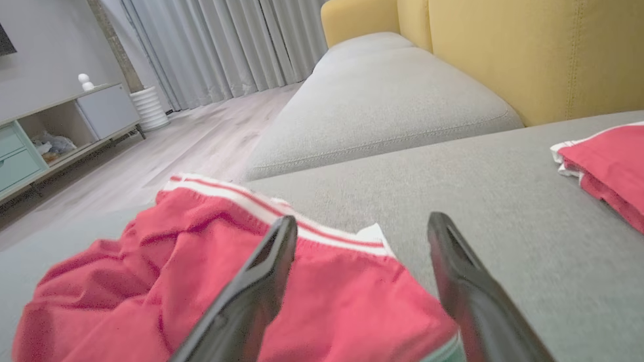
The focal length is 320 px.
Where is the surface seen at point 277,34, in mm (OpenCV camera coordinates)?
(-457, -1524, 3519)

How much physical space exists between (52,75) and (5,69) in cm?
33.8

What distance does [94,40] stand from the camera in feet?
10.244

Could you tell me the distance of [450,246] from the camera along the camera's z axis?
87mm

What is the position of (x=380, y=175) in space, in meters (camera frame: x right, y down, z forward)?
(0.064, -0.006, 0.353)

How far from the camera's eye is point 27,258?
43.8cm

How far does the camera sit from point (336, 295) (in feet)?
0.570

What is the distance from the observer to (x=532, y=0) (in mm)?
504

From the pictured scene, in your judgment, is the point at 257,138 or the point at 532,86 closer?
the point at 532,86

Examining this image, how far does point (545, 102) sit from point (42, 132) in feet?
9.862

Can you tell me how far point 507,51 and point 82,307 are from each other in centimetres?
73.9

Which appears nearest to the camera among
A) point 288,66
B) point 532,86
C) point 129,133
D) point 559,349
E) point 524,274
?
point 559,349

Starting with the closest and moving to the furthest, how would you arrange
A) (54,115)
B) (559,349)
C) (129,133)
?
(559,349) → (54,115) → (129,133)

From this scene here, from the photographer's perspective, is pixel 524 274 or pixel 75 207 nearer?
pixel 524 274

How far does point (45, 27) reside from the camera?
267.8 centimetres

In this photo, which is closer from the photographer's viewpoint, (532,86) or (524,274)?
(524,274)

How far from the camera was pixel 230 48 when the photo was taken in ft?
11.937

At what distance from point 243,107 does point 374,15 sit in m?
1.397

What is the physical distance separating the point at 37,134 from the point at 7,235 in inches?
37.48

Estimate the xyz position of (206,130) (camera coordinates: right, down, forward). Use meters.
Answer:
(-0.902, -0.396, 2.684)

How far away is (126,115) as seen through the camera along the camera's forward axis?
111.30 inches

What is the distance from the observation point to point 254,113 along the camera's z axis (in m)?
2.766

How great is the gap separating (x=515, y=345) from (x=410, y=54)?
129.9 cm
